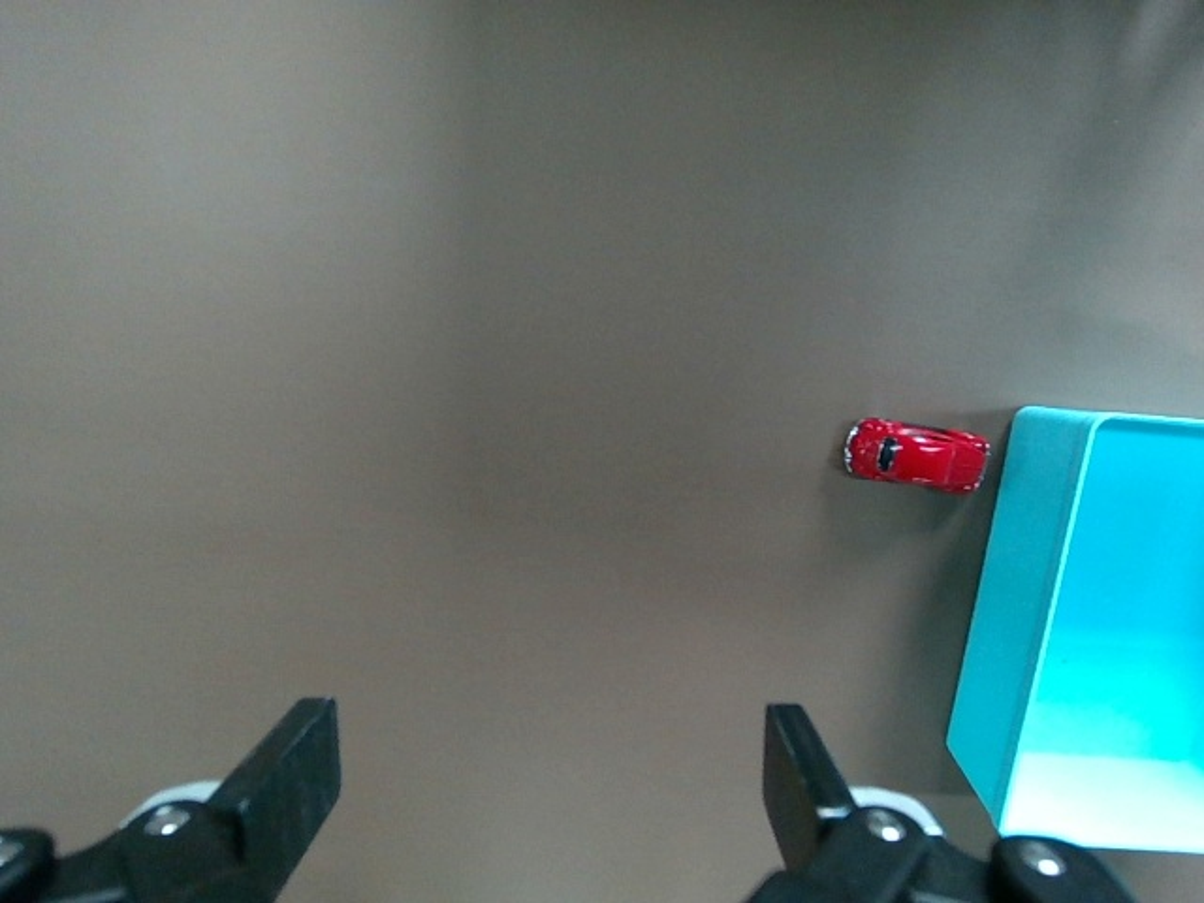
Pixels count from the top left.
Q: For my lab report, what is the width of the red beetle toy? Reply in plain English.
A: Approximately 3.9 cm.
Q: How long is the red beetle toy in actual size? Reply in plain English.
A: Approximately 9.3 cm.
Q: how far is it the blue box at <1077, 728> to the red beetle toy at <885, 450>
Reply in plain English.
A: They're about 29.2 cm apart.
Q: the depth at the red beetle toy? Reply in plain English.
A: Somewhere near 48.9 cm.
